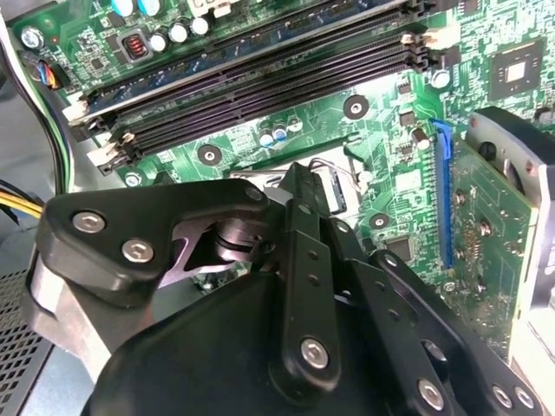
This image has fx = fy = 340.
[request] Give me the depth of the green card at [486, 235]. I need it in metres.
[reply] 0.149 metres
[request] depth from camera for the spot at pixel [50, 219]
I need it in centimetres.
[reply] 6.8 centimetres
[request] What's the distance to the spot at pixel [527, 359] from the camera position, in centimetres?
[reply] 20.9 centimetres
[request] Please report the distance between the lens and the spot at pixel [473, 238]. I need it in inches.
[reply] 6.6 inches
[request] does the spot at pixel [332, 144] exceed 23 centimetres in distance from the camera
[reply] no
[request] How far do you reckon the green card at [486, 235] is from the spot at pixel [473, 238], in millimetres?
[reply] 19 millimetres
